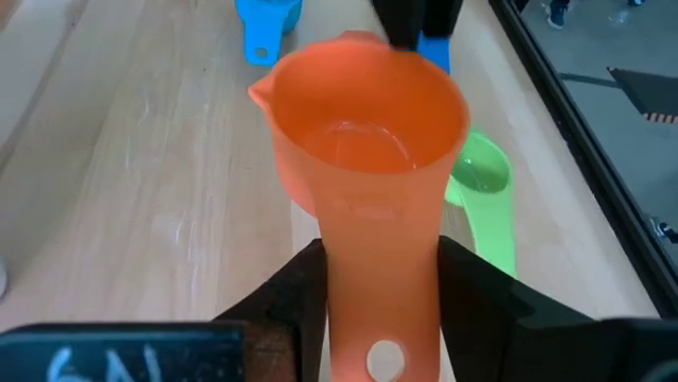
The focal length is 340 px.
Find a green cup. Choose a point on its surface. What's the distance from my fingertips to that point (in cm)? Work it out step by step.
Where the fingertips would meet: pixel (374, 251), depth ≈ 10.9 cm
Green cup: pixel (479, 191), depth ≈ 27.1 cm
Forward = object depth - fingertip depth = 27.1 - 10.9 = 16.2 cm
Right of the fingertips ≈ 9.9 cm
Down from the fingertips ≈ -2.0 cm
Straight-line distance = sqrt(forward^2 + right^2 + down^2) = sqrt(16.2^2 + 9.9^2 + (-2.0)^2) = 19.1 cm
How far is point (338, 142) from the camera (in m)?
0.16
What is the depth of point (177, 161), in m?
0.25
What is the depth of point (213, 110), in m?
0.29
